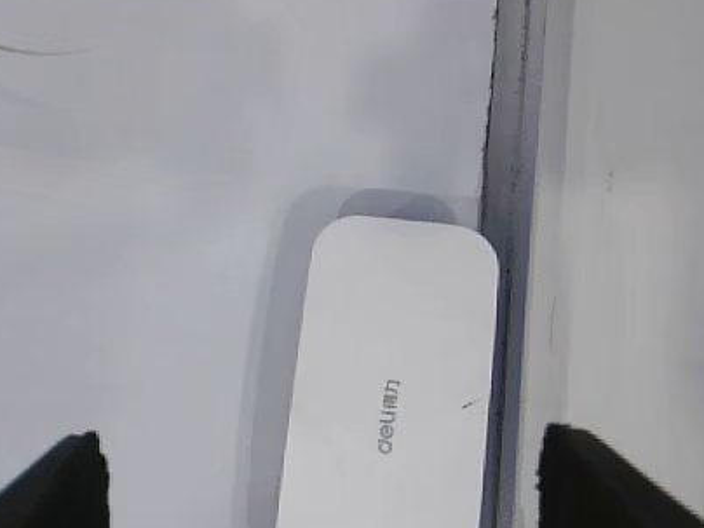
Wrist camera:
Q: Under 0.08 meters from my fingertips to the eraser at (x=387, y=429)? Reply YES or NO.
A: NO
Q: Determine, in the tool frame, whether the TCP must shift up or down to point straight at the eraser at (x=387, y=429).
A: down
